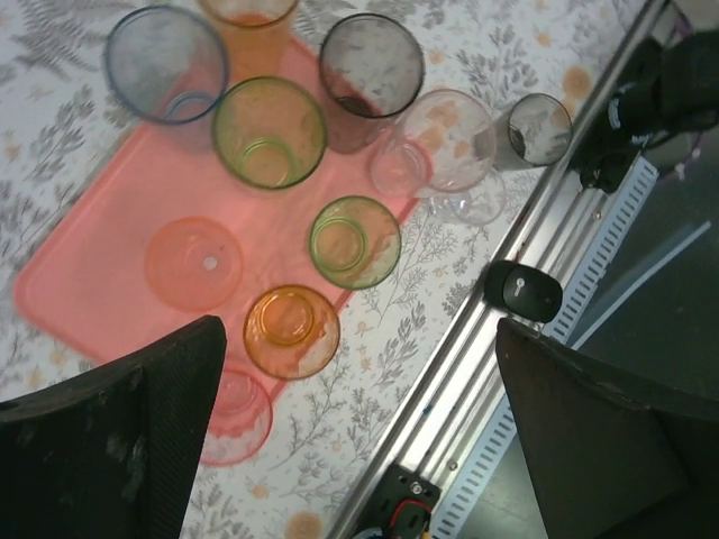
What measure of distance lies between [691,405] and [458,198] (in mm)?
448

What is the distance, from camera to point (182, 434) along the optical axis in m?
0.113

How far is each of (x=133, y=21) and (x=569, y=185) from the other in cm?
48.2

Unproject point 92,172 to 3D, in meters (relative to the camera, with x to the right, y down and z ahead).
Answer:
(-0.257, -0.096, 0.427)

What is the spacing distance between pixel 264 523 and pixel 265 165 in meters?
0.376

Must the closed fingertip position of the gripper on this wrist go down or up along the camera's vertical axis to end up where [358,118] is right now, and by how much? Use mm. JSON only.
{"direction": "up", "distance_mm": 135}

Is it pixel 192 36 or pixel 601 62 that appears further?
pixel 601 62

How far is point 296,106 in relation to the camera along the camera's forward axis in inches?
12.97

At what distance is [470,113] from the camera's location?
0.362m

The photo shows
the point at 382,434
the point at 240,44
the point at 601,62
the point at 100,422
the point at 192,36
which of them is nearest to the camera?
the point at 100,422

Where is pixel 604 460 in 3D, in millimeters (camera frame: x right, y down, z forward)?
(47, 36, 81)

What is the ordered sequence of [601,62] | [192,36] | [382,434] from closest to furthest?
[192,36]
[382,434]
[601,62]

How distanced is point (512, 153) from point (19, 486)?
1.502 feet

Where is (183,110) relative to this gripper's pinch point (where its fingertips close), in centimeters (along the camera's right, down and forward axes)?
(-12.3, -13.2, 16.2)

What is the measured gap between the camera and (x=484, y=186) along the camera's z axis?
1.681 feet

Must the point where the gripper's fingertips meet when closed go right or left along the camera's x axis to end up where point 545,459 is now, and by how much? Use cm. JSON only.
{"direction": "right", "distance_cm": 4.6}

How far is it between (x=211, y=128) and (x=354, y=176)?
19.3 centimetres

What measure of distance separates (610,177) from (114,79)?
0.534 m

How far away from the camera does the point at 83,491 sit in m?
0.074

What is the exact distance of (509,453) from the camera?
52.9cm

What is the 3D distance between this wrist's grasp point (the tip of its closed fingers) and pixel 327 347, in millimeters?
262

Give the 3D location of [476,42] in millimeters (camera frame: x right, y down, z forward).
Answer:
(141, -265, 506)

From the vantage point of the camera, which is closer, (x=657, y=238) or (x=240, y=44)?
(x=240, y=44)

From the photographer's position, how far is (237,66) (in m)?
0.381

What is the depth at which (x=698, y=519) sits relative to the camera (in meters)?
0.063

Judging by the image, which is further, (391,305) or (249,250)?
(391,305)

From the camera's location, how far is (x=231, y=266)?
450mm
